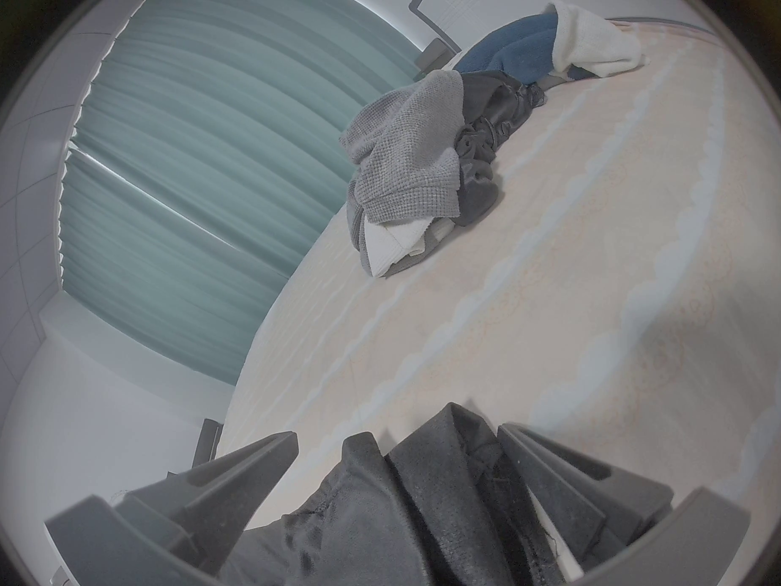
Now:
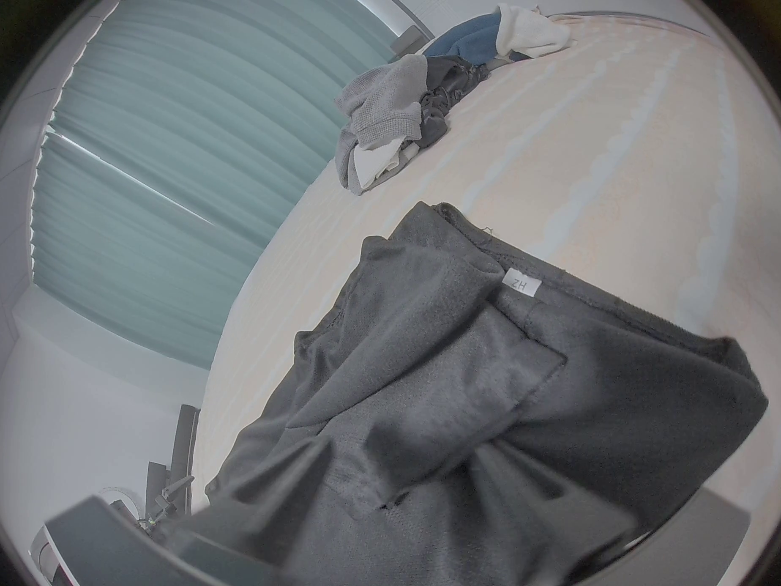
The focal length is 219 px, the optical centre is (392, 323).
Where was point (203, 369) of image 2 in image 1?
[228, 385]
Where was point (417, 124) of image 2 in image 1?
[453, 191]
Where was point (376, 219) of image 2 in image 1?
[388, 351]
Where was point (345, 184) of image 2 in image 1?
[359, 252]
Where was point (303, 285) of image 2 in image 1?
[306, 388]
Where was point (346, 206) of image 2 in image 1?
[360, 285]
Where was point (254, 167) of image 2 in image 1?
[277, 193]
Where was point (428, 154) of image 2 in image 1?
[470, 242]
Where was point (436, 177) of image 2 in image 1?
[484, 318]
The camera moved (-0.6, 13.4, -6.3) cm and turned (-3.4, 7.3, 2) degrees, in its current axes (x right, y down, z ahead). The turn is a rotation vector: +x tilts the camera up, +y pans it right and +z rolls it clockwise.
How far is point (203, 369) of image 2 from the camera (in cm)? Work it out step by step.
Match in image 1: (228, 385)
Lens distortion: too large to triangulate
Estimated depth ≈ 198.3 cm
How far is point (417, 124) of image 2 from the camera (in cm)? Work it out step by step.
Match in image 1: (453, 191)
Lens distortion: too large to triangulate
Estimated depth ≈ 21.1 cm
